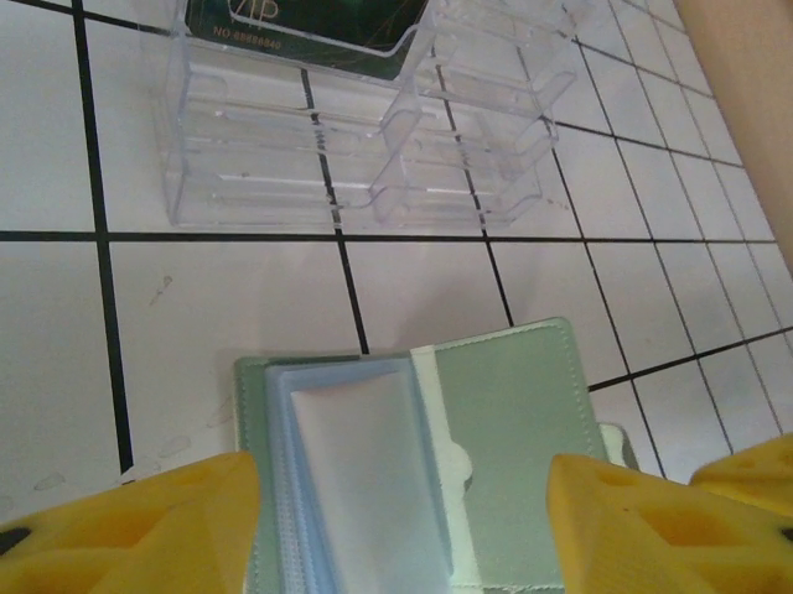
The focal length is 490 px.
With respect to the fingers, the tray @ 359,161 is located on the left.
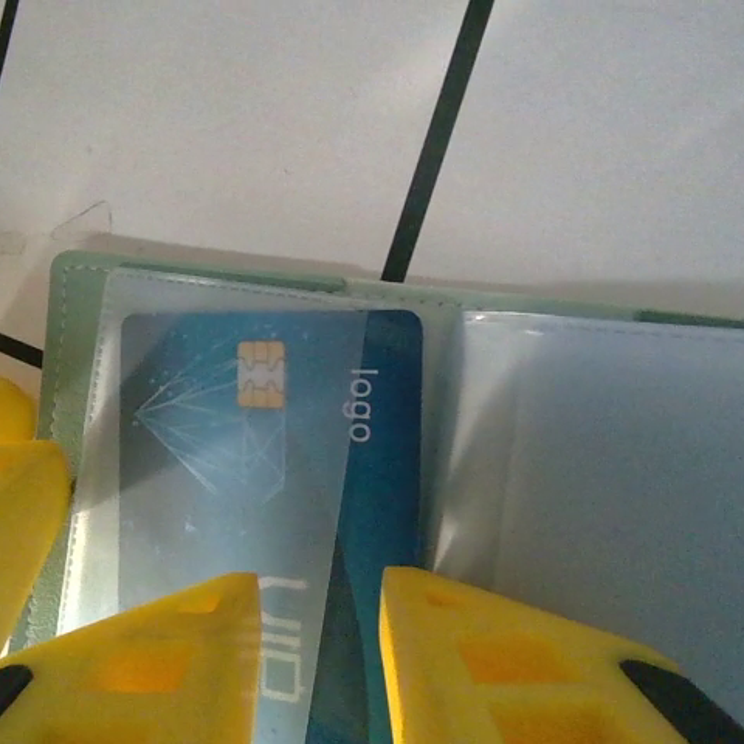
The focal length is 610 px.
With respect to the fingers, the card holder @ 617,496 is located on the right.
